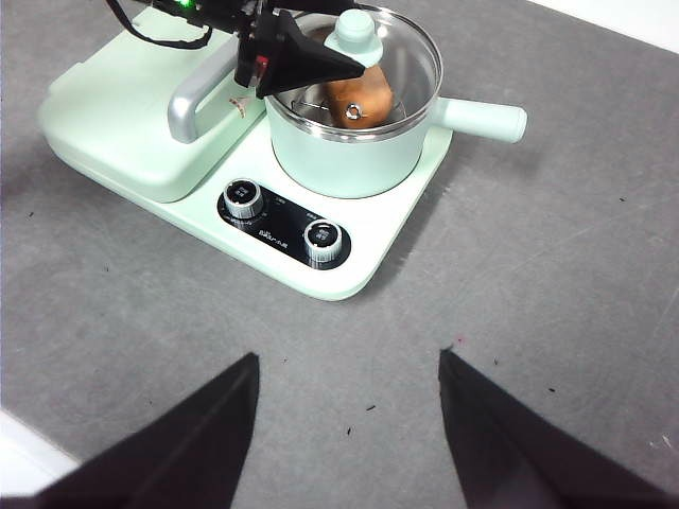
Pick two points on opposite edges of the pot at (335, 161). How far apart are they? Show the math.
Physical size ≈ 15.2 cm
Edge pixels: (316, 192), (441, 71)
Apparent size = √((441 − 316)² + (192 − 71)²) = 174 px
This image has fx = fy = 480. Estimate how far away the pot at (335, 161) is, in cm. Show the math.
Depth = focal length × physical size ÷ apparent size = 480 × 15.2 ÷ 174 = 41.9 cm
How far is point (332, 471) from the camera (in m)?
0.392
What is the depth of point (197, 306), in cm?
45.3
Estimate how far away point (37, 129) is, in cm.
54.4
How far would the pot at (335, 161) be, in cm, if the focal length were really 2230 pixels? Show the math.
Depth = focal length × physical size ÷ apparent size = 2230 × 15.2 ÷ 174 = 194.8 cm
